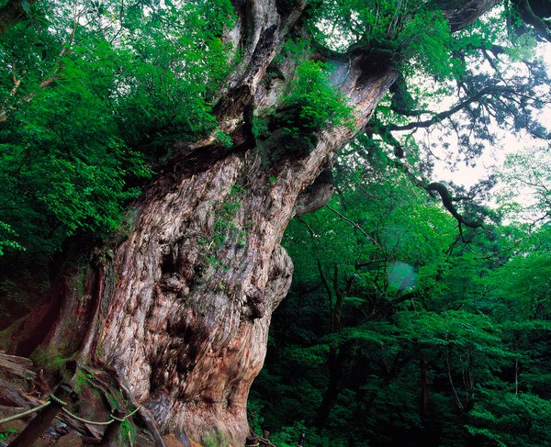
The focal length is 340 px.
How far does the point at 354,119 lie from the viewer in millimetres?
7062

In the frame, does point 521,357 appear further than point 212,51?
Yes

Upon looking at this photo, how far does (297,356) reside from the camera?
9.66 metres

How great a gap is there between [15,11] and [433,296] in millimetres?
9922

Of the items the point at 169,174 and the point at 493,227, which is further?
the point at 493,227

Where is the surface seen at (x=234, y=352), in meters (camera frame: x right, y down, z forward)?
(-0.57, 1.81, 4.75)

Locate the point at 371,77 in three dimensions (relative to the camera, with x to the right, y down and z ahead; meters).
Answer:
(2.50, -3.81, 8.80)

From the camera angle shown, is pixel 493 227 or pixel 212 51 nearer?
pixel 212 51

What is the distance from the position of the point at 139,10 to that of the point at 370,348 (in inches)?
444

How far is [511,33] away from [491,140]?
10.8 feet

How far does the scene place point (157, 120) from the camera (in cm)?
450

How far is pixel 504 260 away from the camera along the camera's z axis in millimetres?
11664

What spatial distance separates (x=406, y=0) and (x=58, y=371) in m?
9.65

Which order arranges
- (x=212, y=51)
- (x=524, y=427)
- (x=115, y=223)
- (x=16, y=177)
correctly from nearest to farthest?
1. (x=16, y=177)
2. (x=115, y=223)
3. (x=212, y=51)
4. (x=524, y=427)

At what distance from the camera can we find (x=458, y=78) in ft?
35.3

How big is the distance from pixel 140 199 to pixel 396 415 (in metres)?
9.52

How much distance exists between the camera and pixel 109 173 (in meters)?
3.77

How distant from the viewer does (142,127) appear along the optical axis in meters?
4.51

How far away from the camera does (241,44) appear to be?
678cm

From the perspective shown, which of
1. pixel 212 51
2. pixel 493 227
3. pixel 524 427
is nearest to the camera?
pixel 212 51

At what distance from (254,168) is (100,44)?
3.18m

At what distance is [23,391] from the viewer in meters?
2.85

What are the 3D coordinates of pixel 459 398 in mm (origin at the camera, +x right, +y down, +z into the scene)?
(5429, 5171, 9953)
